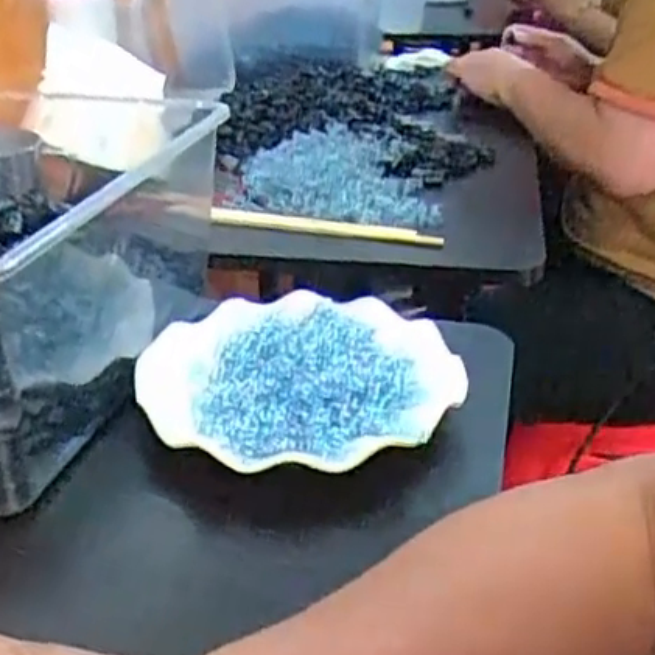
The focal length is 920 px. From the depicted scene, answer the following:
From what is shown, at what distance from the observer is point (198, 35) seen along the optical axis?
1.203m

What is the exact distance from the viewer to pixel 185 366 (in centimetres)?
55.9

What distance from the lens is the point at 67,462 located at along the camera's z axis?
1.630 feet

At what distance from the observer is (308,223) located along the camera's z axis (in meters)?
0.798

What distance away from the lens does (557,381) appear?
3.310 feet

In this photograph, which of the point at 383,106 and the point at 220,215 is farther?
the point at 383,106

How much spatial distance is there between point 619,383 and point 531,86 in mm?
372

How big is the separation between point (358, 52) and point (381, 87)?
0.683ft

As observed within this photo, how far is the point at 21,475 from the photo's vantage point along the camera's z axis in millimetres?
457

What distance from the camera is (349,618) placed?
0.319m

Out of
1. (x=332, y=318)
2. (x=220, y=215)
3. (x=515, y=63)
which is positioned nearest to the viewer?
(x=332, y=318)

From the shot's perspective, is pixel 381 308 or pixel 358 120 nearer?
pixel 381 308

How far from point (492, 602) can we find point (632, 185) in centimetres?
75.0

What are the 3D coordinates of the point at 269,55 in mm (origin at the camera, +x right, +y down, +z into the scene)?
(-82, -390, 1299)

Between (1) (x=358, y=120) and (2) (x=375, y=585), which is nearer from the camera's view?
(2) (x=375, y=585)

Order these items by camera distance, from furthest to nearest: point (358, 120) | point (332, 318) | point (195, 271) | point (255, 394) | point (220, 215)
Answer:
point (358, 120) → point (220, 215) → point (195, 271) → point (332, 318) → point (255, 394)

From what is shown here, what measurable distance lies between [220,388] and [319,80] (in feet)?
2.186

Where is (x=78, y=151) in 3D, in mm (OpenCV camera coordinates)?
(-230, -162, 834)

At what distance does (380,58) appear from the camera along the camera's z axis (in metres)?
1.302

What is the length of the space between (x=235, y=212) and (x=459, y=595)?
543 millimetres

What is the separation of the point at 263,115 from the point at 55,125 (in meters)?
0.275

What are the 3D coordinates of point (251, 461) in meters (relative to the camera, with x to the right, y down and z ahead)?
(-0.039, 0.067, 0.465)

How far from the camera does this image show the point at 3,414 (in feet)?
1.419
